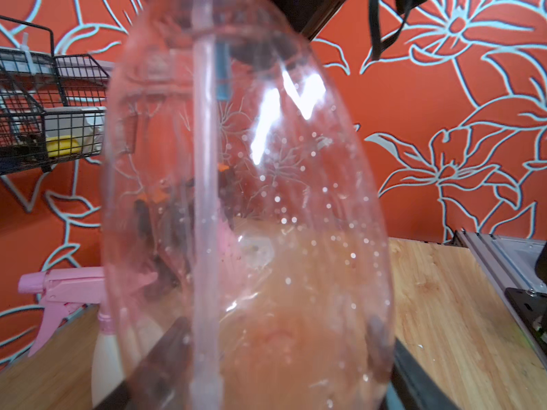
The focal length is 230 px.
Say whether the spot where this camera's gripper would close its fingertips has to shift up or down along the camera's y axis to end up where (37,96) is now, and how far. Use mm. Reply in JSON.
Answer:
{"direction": "up", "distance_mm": 202}

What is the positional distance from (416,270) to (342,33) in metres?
0.541

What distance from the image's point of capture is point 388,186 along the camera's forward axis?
63.2 cm

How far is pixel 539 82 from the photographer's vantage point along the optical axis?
0.439 metres

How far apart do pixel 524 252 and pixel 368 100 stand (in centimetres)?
48.9

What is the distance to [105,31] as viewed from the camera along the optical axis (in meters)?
0.440

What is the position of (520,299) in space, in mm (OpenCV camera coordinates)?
(429, 153, 381)

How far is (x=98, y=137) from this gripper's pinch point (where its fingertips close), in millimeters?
359

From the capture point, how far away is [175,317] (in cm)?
14.6

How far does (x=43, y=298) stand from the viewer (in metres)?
0.196

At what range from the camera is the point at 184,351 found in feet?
0.308

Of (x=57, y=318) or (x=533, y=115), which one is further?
(x=533, y=115)

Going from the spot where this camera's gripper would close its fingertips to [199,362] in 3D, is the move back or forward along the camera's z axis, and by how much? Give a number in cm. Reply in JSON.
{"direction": "back", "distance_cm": 1.8}

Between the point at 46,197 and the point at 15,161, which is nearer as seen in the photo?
the point at 15,161

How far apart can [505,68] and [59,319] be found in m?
0.802

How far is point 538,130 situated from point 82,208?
3.125ft

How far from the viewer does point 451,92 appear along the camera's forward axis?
503 millimetres

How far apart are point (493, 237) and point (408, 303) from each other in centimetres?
37.3

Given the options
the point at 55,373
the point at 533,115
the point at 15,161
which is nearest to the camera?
the point at 15,161

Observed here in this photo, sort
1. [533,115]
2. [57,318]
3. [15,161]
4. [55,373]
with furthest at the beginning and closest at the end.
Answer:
[533,115], [55,373], [15,161], [57,318]

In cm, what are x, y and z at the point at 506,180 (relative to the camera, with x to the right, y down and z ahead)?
(56.1, -5.4, 52.2)

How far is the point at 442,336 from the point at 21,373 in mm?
605

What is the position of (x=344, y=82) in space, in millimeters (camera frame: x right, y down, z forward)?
(185, -299, 580)

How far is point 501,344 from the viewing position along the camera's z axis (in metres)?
0.322

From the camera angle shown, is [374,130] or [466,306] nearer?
[466,306]

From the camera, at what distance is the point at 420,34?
0.486 meters

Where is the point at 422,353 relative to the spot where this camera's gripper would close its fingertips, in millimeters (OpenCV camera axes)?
(206, 149, 224)
